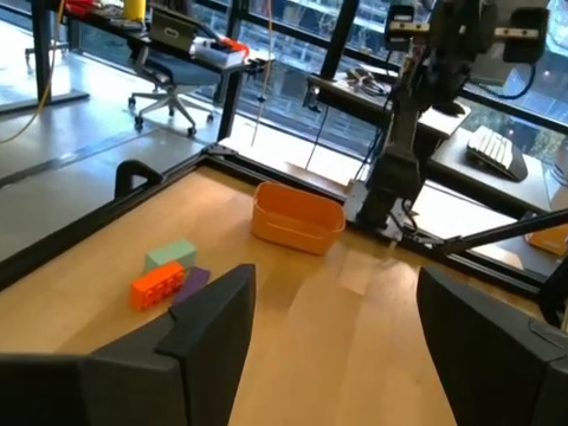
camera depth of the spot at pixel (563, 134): 119 in
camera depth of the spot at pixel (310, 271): 24 in
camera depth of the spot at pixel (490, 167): 45 in
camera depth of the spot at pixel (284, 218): 27 in
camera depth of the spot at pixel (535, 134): 122 in
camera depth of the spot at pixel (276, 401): 16 in
